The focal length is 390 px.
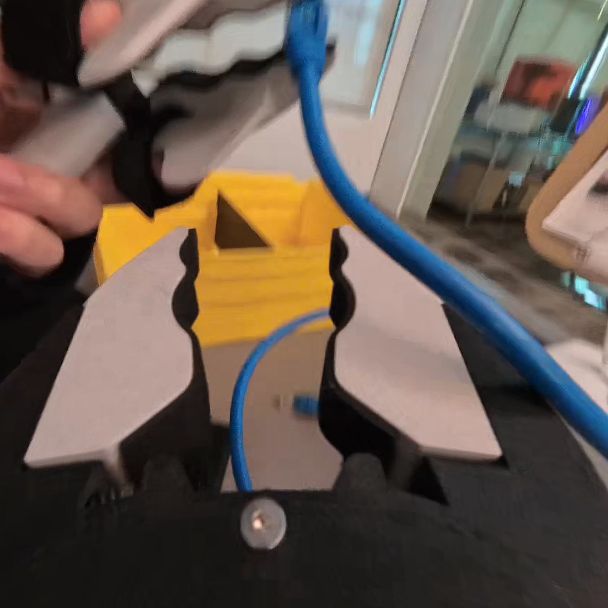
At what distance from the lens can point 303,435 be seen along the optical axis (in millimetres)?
305

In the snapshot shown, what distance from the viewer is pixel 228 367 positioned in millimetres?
341

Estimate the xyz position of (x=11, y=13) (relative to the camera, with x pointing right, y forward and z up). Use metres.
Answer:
(-0.083, 0.093, 0.082)

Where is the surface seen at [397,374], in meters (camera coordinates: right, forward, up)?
(0.018, 0.080, -0.013)

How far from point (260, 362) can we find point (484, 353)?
0.285m

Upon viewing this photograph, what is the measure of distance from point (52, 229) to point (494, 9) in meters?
3.855

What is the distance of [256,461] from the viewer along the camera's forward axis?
276 millimetres

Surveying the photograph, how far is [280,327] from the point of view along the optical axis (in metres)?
0.372

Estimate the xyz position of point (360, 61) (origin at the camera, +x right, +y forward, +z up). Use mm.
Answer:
(454, 2998, 1987)

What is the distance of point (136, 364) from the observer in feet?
0.253

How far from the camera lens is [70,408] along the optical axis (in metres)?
0.068

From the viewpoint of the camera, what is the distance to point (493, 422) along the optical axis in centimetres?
7.4

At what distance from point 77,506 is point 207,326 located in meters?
0.284

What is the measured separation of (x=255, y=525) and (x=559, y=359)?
0.516 m

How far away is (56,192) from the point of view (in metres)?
0.119

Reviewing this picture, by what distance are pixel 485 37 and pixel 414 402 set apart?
3839 mm

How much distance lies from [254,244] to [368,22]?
330.7 cm

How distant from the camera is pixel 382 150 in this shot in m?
3.519
